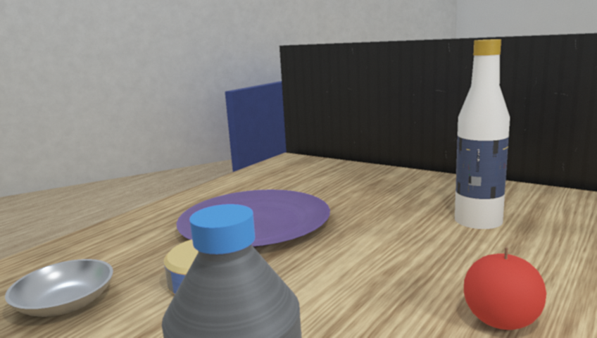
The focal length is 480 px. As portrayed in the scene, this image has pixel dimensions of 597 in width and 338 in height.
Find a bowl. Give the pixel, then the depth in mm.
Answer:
(60, 287), 513 mm

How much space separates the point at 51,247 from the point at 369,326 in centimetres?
44.0

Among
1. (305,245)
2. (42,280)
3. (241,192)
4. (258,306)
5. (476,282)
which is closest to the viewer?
(258,306)

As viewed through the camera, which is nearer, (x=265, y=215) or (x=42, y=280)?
(x=42, y=280)

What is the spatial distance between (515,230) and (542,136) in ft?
0.760

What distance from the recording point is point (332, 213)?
0.690 metres

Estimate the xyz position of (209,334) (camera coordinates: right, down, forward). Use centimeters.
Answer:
(-4.0, 7.4, 21.3)

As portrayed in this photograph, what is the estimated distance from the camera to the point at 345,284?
1.622 ft

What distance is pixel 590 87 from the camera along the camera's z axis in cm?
69.9

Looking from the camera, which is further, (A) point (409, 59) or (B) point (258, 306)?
(A) point (409, 59)

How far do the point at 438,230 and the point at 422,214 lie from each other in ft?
0.190

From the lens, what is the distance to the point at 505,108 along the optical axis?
1.895 ft

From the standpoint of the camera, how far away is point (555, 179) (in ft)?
2.491

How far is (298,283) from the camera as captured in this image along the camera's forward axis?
0.502m

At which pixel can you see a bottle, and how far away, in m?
(482, 144), 0.578 m

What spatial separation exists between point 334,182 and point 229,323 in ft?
2.048

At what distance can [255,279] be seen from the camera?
0.225 metres

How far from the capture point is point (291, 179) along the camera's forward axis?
86.0cm

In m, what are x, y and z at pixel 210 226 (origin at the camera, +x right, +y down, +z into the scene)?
(-0.040, 0.026, 0.216)
